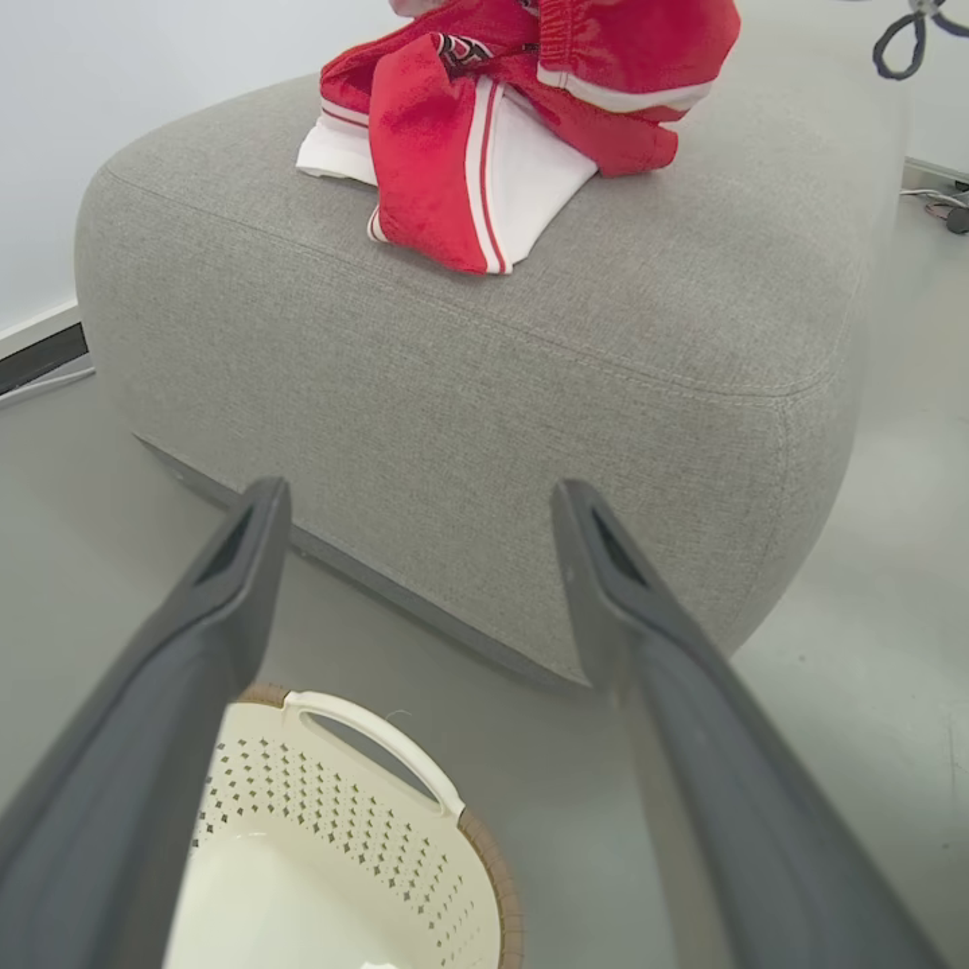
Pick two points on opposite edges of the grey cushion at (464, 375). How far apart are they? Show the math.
True size ≈ 52.4 cm
Endpoints: (124, 416), (863, 327)
Size in pixels = √((863 - 124)² + (416 - 327)²) = 744 px
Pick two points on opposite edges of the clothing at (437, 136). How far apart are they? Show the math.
True size ≈ 22.5 cm
Endpoints: (308, 136), (676, 136)
Size in pixels = 676 - 308 = 368 px
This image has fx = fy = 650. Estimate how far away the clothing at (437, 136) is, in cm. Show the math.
Distance = focal length · true size / size in pixels = 650 · 22.5 / 368 = 39.7 cm
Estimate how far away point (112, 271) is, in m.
0.461
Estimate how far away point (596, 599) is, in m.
0.088
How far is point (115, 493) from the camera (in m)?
0.652
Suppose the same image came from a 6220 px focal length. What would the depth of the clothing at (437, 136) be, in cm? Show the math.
Distance = focal length · true size / size in pixels = 6220 · 22.5 / 368 = 380.3 cm
